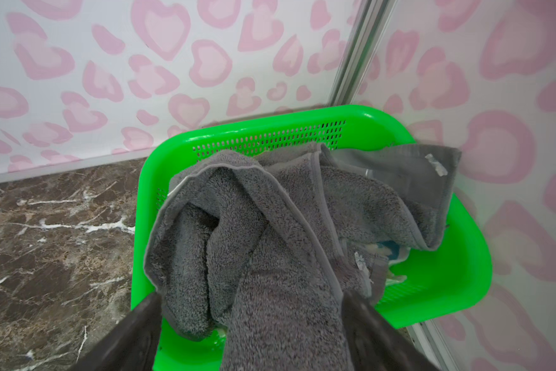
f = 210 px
[request] Tell me: which way should the gripper move sideways to avoid the green basket located at (441, 270), left or right?
[reply] left
[request] If the gripper stays put, must the dark grey towel located at (277, 237) move to the right to align with it? Write 1 for yes and 0 for no.
[reply] 0
